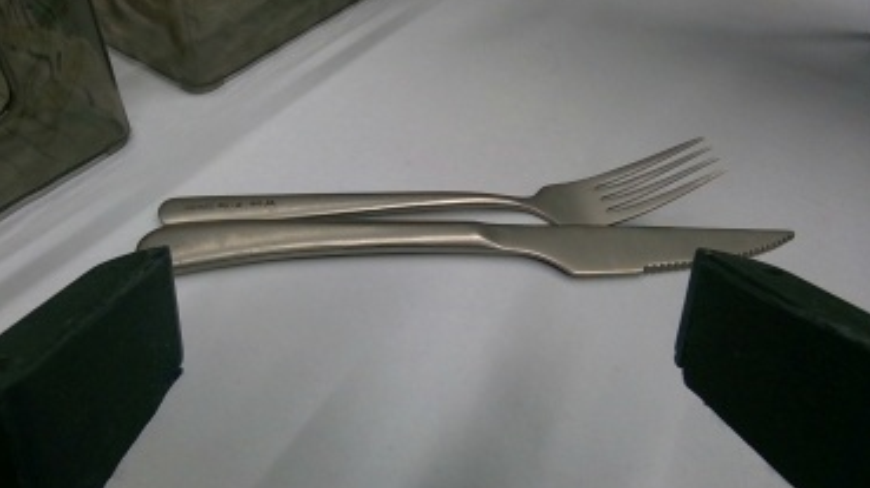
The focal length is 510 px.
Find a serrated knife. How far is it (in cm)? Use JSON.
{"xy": [592, 251], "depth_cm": 17.6}
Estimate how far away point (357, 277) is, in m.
0.163
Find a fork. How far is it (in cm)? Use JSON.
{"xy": [604, 199], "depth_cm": 19.7}
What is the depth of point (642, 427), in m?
0.138
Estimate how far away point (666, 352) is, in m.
0.155
